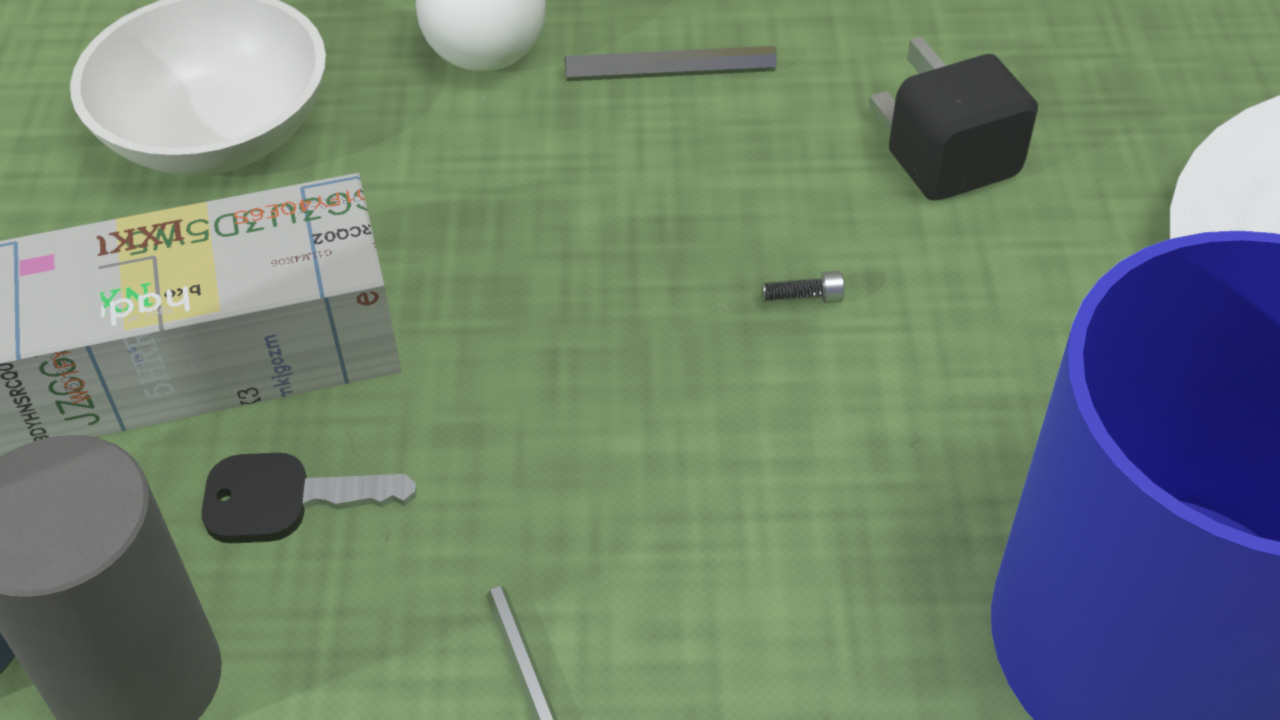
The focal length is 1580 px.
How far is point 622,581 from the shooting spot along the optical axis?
404mm

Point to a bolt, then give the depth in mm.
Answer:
(807,288), 460 mm

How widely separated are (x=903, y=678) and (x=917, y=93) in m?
0.183

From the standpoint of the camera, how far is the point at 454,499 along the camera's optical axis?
421 millimetres

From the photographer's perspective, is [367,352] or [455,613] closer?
[455,613]

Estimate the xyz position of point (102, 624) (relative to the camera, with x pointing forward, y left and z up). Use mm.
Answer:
(334, 114, -56)

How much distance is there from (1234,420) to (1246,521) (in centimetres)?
3.6

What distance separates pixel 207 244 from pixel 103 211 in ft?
0.268

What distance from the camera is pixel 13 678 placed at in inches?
15.31

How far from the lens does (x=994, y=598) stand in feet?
1.289

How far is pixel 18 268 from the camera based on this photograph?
1.396 feet

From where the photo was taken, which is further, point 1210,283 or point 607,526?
point 607,526

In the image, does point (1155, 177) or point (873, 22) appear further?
point (873, 22)

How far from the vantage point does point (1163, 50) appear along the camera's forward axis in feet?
1.759

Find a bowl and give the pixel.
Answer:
(200, 83)

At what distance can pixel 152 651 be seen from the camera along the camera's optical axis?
13.81 inches

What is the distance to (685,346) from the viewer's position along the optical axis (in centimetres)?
45.5

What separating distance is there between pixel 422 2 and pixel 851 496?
0.715 feet

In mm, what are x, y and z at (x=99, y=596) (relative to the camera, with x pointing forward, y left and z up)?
(327, 112, -49)
